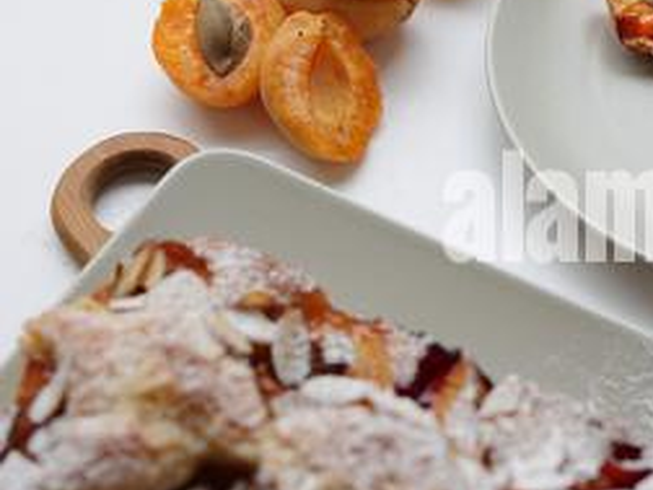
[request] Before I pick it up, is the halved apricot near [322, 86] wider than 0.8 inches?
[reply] yes
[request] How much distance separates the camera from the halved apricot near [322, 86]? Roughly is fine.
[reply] 33 inches
